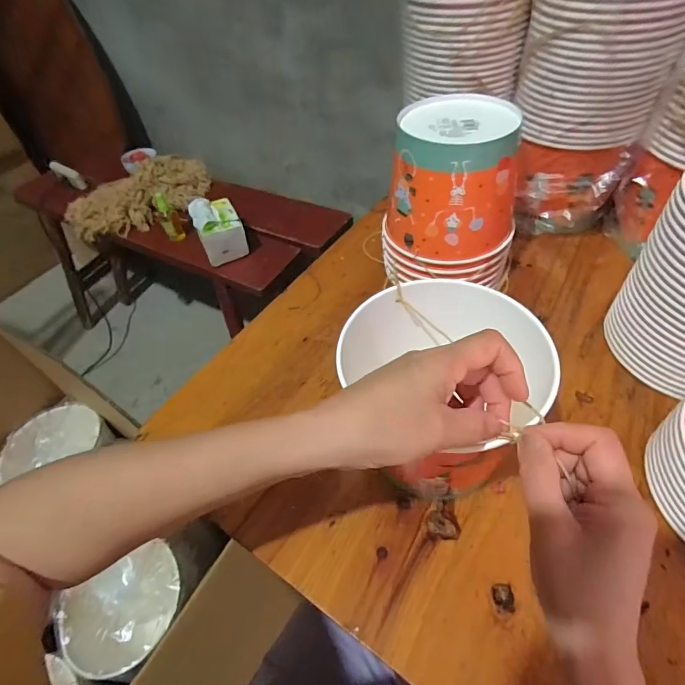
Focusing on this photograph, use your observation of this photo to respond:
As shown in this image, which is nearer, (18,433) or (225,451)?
(225,451)

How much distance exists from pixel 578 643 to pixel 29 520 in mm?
294

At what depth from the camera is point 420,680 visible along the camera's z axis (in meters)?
0.305

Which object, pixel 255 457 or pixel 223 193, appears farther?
pixel 223 193

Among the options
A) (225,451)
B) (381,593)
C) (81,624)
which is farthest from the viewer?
(81,624)

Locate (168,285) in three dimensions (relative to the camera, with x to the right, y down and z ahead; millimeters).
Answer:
(-702, -232, 1695)

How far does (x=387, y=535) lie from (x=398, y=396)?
19.6 centimetres

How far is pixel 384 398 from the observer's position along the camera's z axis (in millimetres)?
231

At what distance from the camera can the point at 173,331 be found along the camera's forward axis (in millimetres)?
1748

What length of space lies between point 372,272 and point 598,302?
0.292 m

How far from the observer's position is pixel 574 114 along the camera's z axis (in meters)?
0.484

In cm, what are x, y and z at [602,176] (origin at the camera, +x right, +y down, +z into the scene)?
(33.5, -21.4, 52.9)

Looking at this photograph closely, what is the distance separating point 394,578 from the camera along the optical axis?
34.8 cm

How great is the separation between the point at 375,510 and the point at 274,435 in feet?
0.656

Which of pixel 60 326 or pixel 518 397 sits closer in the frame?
pixel 518 397

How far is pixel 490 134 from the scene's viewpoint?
1.396ft

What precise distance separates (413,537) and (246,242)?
760 millimetres

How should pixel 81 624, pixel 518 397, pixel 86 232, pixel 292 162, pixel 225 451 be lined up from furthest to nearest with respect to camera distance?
1. pixel 292 162
2. pixel 86 232
3. pixel 81 624
4. pixel 518 397
5. pixel 225 451

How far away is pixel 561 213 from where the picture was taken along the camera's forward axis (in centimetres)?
57.4

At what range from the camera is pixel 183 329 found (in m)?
1.796

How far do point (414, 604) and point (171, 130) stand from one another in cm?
162.7

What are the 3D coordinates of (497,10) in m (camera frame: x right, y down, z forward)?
(0.177, -0.378, 0.464)

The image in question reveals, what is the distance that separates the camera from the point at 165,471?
8.64 inches
